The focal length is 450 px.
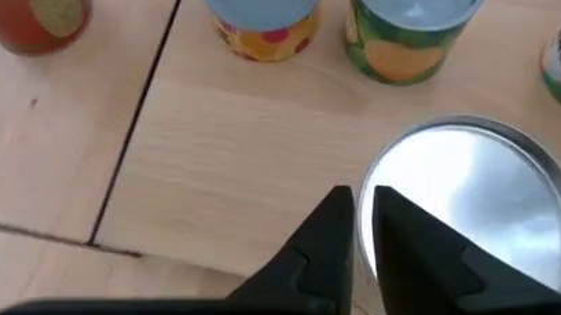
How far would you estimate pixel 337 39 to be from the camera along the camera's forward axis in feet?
0.832

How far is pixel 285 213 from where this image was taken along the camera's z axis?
22.6 cm

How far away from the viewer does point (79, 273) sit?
0.268 metres

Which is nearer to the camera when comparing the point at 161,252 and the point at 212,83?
the point at 161,252

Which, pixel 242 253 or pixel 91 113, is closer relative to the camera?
pixel 242 253

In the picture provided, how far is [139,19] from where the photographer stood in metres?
0.315

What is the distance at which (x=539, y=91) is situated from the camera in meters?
0.239

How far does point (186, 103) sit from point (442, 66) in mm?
143

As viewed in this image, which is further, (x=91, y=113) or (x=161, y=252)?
(x=91, y=113)

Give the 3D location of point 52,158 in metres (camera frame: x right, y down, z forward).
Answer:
(-0.138, 0.000, 0.289)

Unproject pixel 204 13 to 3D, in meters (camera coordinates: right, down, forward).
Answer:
(-0.044, -0.084, 0.262)

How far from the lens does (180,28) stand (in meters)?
0.260

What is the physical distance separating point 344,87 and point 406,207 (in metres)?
0.162

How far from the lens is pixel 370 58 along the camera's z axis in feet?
0.748

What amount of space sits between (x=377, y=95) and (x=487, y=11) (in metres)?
0.090

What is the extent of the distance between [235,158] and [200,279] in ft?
0.251

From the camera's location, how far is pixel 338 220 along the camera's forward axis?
0.084 meters

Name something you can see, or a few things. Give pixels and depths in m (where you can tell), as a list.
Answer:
- light-wood shelf (237, 165): 0.235 m
- silver-topped can (475, 213)
